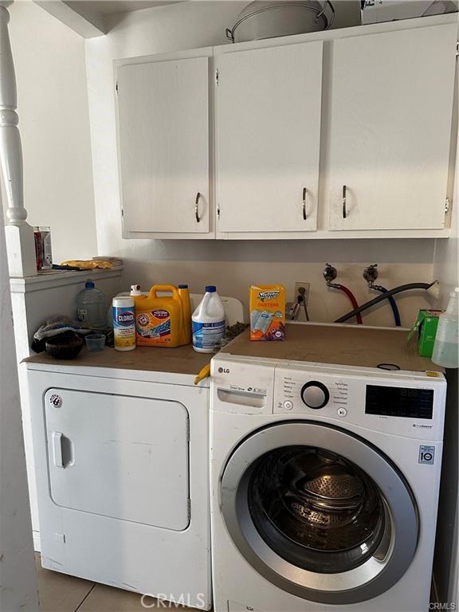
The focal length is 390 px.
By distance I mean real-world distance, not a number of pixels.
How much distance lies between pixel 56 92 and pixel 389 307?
2.13 meters

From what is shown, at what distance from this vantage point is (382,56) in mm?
1455

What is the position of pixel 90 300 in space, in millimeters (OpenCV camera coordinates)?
(-678, -29, 1913)

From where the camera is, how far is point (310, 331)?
1682 mm

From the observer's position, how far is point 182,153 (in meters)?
1.75

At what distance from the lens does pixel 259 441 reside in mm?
1211

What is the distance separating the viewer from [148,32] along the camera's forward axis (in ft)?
6.58

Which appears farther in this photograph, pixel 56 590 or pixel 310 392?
pixel 56 590

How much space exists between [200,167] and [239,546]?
1480 millimetres

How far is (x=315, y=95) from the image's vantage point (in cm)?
154

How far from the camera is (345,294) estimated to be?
6.32 ft

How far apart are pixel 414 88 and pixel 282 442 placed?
1.34 m

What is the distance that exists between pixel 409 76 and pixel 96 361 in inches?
61.9

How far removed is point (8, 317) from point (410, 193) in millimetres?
1427

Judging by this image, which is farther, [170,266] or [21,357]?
[170,266]

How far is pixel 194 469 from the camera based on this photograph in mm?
1379

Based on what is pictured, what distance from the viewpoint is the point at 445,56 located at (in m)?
1.40

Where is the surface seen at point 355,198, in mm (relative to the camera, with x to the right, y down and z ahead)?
(505, -428, 1567)

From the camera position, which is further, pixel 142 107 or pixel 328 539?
pixel 142 107

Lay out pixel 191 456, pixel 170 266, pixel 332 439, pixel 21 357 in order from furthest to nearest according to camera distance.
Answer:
pixel 170 266 > pixel 21 357 > pixel 191 456 > pixel 332 439

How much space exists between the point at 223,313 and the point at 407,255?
0.92 metres

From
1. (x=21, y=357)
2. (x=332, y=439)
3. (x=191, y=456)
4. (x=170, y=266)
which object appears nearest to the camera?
(x=332, y=439)

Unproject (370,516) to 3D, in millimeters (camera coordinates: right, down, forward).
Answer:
(468, 702, 1306)
